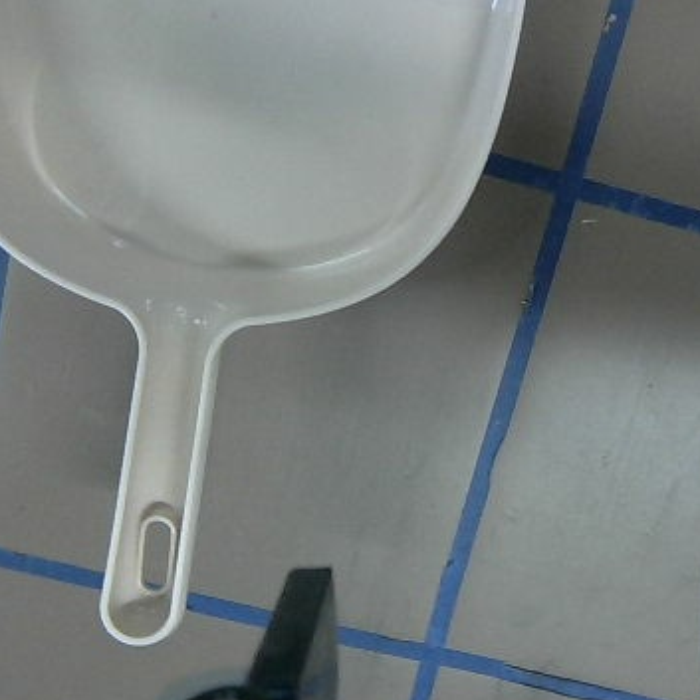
Looking at the gripper, is the handle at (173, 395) off to its left or its right? Left
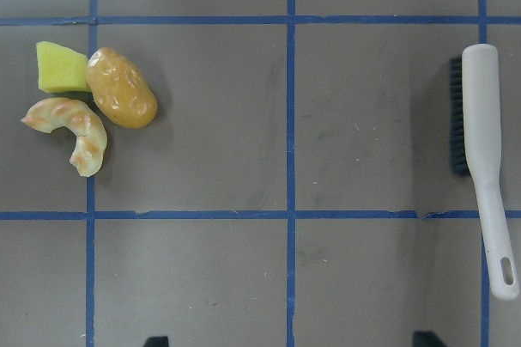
Looking at the gripper, is the handle at (501, 266) off to its left or its right? Right
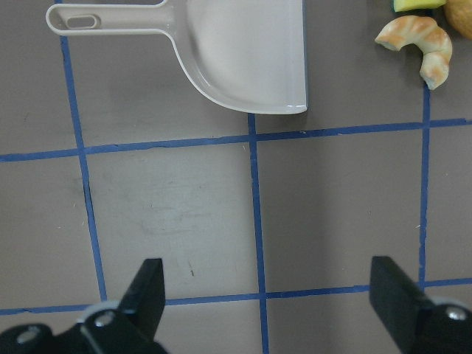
Looking at the gripper, is the handle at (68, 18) off to its left or its right? Left
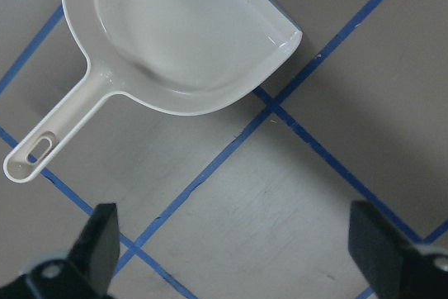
Looking at the gripper, is the handle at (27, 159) off to its left or its right? Left
